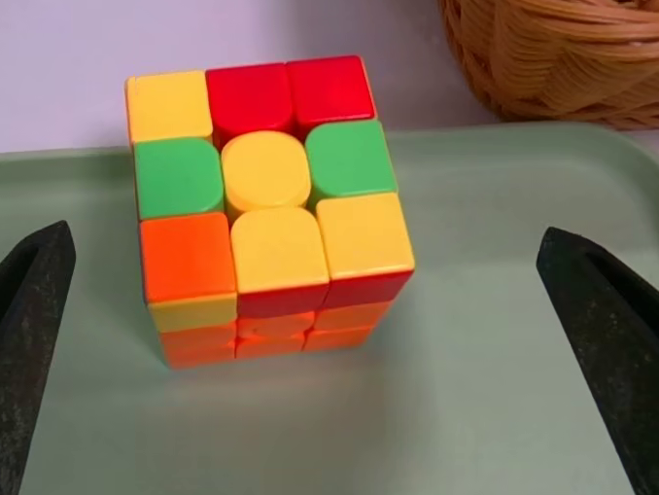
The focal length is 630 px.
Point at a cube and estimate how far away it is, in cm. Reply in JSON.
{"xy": [270, 200], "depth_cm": 13.3}
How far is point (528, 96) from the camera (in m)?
0.195
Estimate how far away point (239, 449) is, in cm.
16.6
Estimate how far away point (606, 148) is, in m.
0.201
